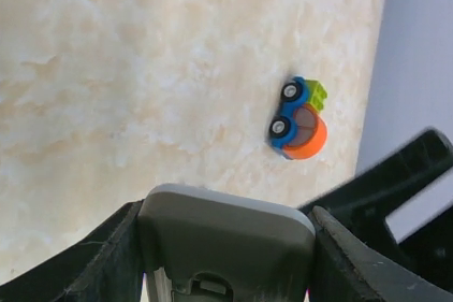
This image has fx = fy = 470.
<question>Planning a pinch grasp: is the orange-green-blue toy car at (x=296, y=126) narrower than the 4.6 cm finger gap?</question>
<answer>No.</answer>
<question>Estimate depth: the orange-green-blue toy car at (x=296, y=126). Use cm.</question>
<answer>It's about 55.9 cm away.</answer>
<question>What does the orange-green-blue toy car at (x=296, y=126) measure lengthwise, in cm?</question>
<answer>I'd put the orange-green-blue toy car at (x=296, y=126) at 10.2 cm.</answer>
